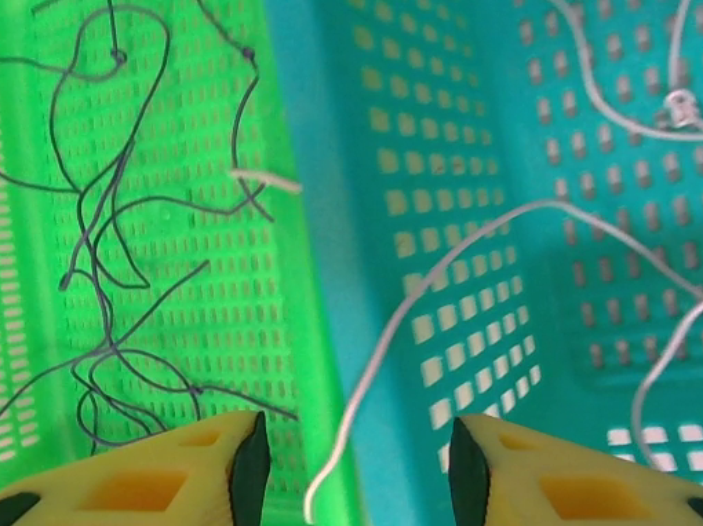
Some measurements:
Moving sideways, through which edge could the knot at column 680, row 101 leave the frame only after the longer trip: left or right? Answer: left
Hit the knot from its left side, as seen in the image: would it move toward the picture's middle? Answer: no
